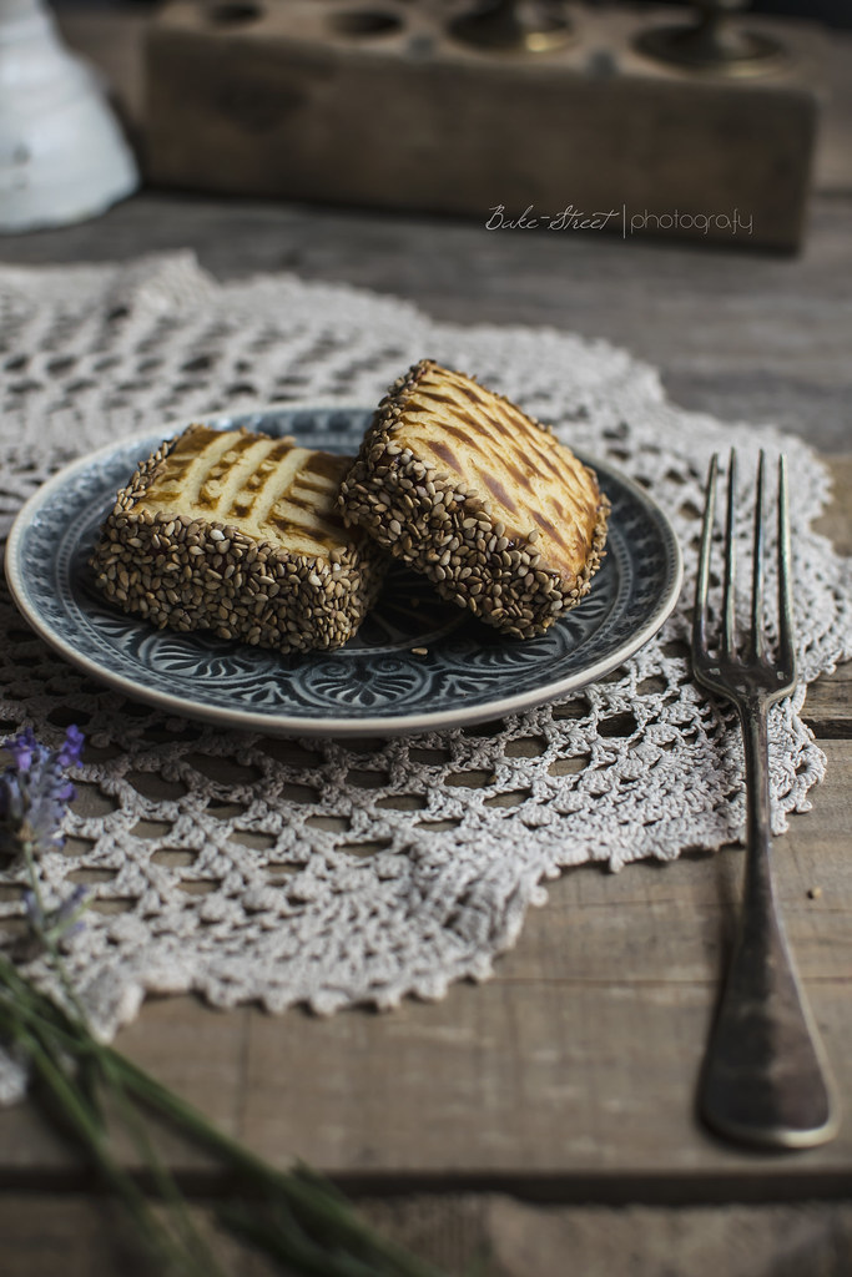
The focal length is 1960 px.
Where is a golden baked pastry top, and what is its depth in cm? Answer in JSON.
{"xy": [500, 463], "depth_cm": 42.7}
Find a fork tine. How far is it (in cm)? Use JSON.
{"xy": [784, 575], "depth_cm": 45.7}
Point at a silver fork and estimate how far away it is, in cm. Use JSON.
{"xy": [759, 973], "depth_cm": 36.2}
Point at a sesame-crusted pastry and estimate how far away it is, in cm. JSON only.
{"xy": [238, 543], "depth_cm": 41.8}
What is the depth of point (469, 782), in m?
0.41
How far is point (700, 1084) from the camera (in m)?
0.35
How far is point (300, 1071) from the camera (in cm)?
35.3
